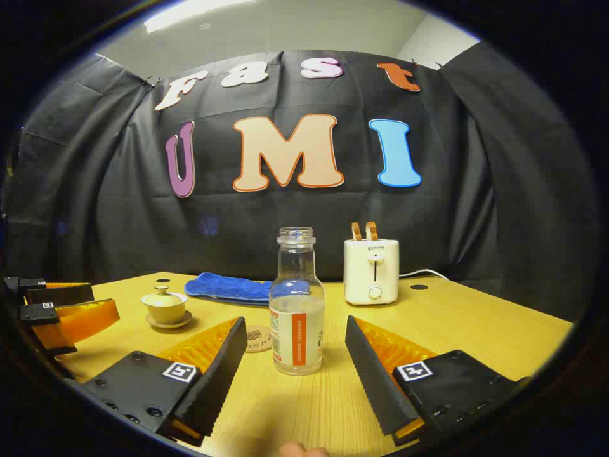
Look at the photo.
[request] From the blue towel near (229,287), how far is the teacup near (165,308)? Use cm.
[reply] 23.6 cm
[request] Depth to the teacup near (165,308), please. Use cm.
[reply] 24.8 cm
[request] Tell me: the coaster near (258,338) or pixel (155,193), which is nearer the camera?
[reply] the coaster near (258,338)
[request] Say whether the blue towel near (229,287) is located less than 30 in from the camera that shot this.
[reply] yes
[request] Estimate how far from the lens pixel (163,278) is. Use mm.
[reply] 577 mm
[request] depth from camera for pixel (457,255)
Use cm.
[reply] 58.8 cm
